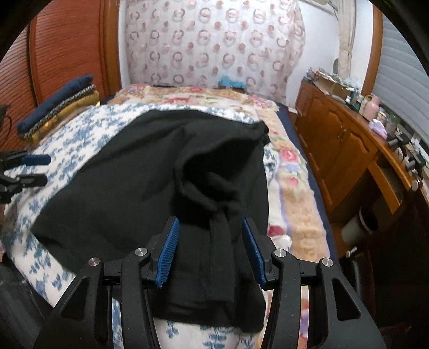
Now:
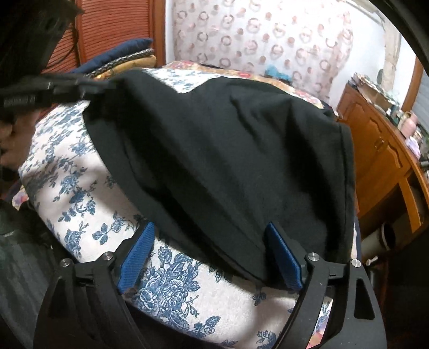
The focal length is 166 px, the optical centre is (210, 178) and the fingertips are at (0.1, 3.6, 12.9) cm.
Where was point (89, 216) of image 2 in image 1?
[48, 269]
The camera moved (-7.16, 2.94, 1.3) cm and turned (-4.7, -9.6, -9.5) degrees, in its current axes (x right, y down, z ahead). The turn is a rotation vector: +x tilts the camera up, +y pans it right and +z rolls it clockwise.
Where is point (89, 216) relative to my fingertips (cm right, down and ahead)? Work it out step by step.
Match in image 1: (48, 269)
Lens distortion: too large to triangulate
Depth ≈ 12.2 cm
Right of the camera ≈ -11.3 cm
Down from the camera ≈ 3.6 cm
From the fingertips = (right, down, depth) - fingertips = (-11.3, 3.6, 12.2) - (0.1, 3.6, 12.9) = (-11.4, 0.0, -0.7) cm
Between the fingers? no
